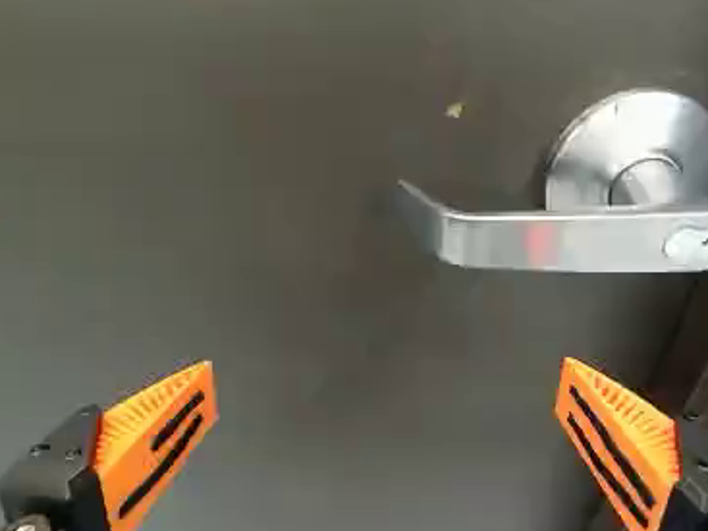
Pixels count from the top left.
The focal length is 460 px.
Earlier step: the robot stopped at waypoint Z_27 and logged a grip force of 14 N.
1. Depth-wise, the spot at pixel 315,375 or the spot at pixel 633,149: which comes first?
spot at pixel 633,149
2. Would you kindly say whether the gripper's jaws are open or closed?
Open
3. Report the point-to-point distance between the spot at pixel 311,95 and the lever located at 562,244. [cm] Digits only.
13.5
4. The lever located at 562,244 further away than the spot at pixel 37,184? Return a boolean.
false
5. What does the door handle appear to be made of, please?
Silvery metal
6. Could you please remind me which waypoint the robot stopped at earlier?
Z_27
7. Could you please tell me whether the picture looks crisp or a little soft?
A little soft
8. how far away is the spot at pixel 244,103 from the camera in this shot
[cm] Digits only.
22.8
